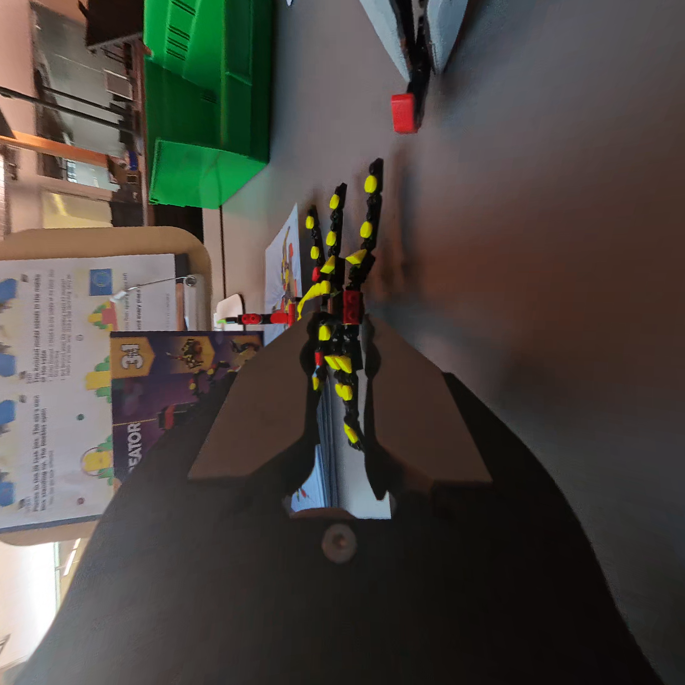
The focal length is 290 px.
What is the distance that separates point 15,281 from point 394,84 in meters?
0.43

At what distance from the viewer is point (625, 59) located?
84 millimetres

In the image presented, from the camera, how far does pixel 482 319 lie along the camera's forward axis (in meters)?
0.12

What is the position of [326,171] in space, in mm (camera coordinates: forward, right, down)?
(216, -12, -128)

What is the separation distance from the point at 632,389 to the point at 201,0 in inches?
21.05

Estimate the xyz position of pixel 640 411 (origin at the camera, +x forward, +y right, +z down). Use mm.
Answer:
(84, 87, 20)

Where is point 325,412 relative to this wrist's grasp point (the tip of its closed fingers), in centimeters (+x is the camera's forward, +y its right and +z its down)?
(7.1, -1.3, 6.9)

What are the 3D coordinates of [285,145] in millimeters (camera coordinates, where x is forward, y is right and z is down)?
(274, -54, -188)

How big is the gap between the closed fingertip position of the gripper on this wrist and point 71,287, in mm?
353

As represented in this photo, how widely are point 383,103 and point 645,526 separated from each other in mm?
217

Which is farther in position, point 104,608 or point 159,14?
point 159,14

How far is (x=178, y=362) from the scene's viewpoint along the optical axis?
0.26 m

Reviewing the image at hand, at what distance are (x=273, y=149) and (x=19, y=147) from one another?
7.07 meters

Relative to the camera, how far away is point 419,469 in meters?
0.07

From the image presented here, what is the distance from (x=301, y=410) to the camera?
0.08m

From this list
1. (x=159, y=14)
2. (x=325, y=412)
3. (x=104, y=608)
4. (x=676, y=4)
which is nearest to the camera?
(x=104, y=608)

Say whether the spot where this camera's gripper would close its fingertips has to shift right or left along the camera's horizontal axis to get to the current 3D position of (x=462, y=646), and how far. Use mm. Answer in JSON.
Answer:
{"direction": "right", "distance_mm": 17}

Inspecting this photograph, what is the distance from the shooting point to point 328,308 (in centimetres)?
14.9

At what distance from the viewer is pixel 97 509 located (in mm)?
304

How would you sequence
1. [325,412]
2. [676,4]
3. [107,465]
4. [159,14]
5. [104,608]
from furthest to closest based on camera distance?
1. [159,14]
2. [107,465]
3. [325,412]
4. [676,4]
5. [104,608]

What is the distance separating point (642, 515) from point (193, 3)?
57.8cm

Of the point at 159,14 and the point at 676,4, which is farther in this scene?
the point at 159,14

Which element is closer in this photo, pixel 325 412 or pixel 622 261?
pixel 622 261

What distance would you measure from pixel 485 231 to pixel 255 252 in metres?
0.29

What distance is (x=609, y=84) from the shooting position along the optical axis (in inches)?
3.42

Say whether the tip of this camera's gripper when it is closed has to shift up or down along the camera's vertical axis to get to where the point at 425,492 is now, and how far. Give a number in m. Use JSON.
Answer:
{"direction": "down", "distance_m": 0.048}

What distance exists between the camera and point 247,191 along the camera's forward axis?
14.79 inches
